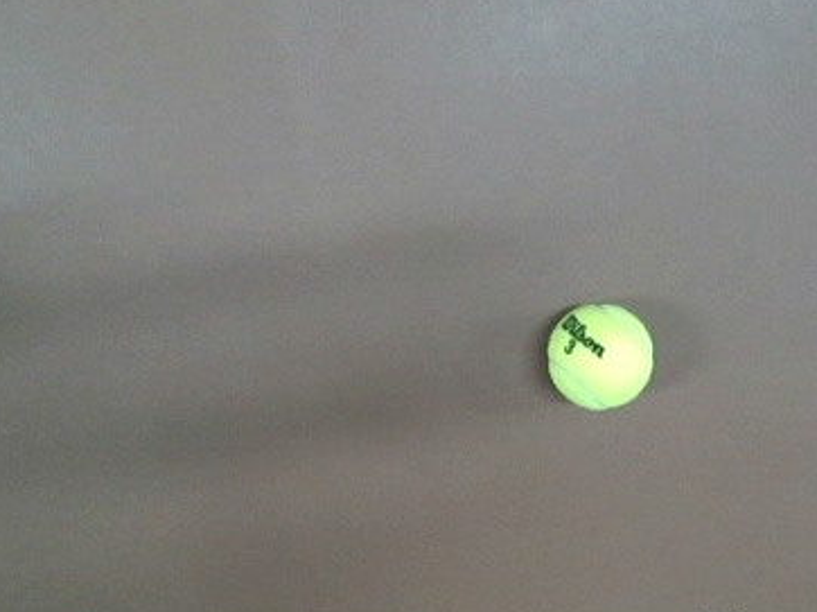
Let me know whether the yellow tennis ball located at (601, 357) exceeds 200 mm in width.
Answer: No
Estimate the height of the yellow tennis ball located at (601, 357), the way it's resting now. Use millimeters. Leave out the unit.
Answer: 62
